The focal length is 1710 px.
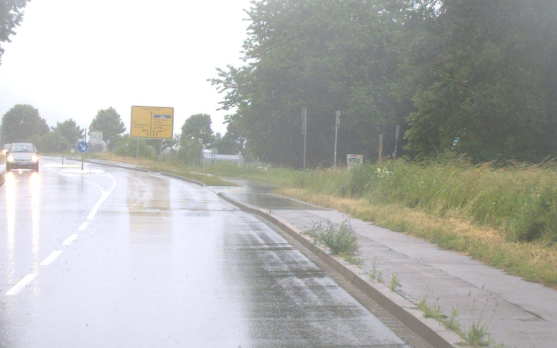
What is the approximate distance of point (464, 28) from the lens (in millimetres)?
68902

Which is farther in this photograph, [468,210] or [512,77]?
[512,77]

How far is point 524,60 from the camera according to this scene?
6802cm

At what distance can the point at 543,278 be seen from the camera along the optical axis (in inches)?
730

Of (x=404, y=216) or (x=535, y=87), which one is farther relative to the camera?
(x=535, y=87)

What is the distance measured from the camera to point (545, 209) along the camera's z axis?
2351 cm

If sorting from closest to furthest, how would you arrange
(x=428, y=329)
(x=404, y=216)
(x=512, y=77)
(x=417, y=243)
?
1. (x=428, y=329)
2. (x=417, y=243)
3. (x=404, y=216)
4. (x=512, y=77)

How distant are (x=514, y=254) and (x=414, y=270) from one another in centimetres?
172

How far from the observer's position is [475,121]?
227 ft

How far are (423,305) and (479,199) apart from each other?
14.5m

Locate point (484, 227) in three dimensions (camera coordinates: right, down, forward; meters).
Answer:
(3.17, 0.81, 26.44)

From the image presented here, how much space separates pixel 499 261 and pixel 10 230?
41.1 meters

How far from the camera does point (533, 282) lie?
60.3 feet

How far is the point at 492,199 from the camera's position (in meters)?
29.3

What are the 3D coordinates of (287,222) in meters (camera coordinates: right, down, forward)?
(0.19, 0.96, 34.19)

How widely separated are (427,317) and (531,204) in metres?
12.0

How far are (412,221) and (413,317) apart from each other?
51.6 feet

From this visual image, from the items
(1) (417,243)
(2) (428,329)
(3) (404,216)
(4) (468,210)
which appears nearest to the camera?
(2) (428,329)

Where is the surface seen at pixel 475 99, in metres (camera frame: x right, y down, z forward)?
(8.27, -3.11, 71.96)

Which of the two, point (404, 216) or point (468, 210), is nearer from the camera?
point (468, 210)

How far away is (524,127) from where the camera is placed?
247ft

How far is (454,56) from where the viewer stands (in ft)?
226

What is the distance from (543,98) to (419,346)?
5520 centimetres
